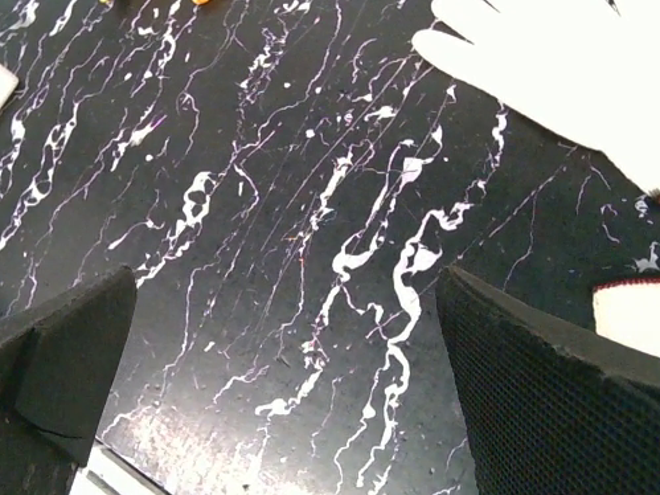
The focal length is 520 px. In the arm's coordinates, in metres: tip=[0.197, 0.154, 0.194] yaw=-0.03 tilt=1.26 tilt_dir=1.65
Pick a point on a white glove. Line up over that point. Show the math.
White glove: at (615, 78)
Going straight down, the gripper lands at: (390, 351)
Gap right in the image ≈ 0.149 m
Gap up in the image ≈ 0.157 m
Image right, in the arm's axes = (cos(yaw), sin(yaw)) = (cos(-0.03), sin(-0.03)) = (1.000, -0.030)
Image up, in the arm's axes = (-sin(yaw), cos(yaw)) = (0.030, 1.000)
Move = gap right × image right + gap up × image up = 0.149 × (1.000, -0.030) + 0.157 × (0.030, 1.000) = (0.154, 0.153) m
Goal = tip + move = (0.197, 0.154) + (0.154, 0.153) = (0.351, 0.307) m
Distance to move = √(0.154² + 0.153²) = 0.217 m
Lined up already (within 0.02 m)? 0.217 ≥ 0.02, so no
